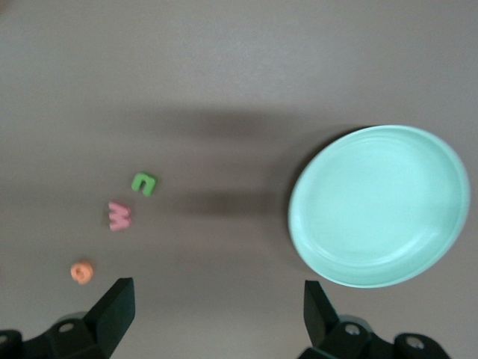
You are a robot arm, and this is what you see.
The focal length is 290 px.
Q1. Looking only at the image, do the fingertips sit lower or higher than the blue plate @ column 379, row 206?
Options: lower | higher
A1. lower

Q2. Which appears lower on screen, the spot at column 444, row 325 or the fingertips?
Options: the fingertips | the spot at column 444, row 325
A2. the spot at column 444, row 325

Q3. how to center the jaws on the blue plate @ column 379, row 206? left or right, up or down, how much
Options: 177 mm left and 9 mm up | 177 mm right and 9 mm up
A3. 177 mm right and 9 mm up

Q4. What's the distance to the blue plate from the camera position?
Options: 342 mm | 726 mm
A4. 342 mm

